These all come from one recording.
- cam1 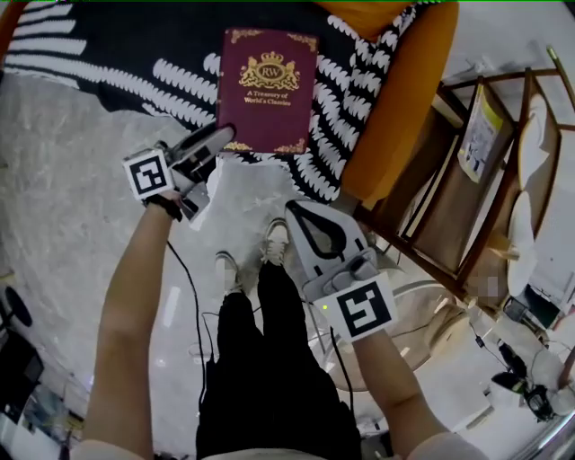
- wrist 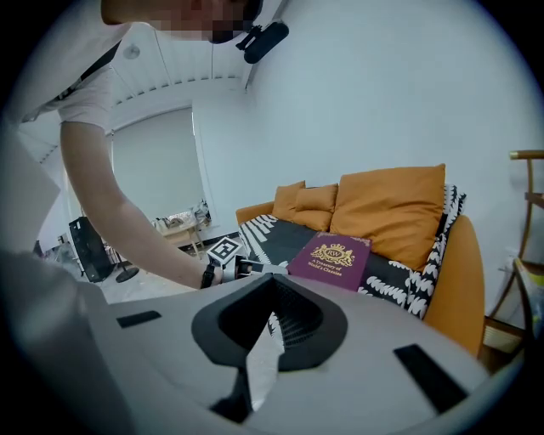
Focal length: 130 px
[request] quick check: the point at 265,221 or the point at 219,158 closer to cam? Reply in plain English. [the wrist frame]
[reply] Depth-wise, of the point at 265,221 and the point at 219,158, the nearer is the point at 265,221.
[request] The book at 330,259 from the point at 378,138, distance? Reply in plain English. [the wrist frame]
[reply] The direct distance between the book at 330,259 and the point at 378,138 works out to 0.75 meters.
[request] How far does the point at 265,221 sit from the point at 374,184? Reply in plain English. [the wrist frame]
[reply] Measured in 3D, the distance from the point at 374,184 to the point at 265,221 is 1.05 meters.
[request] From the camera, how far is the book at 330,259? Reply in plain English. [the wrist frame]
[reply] From the lens, the book at 330,259 is about 0.28 meters away.
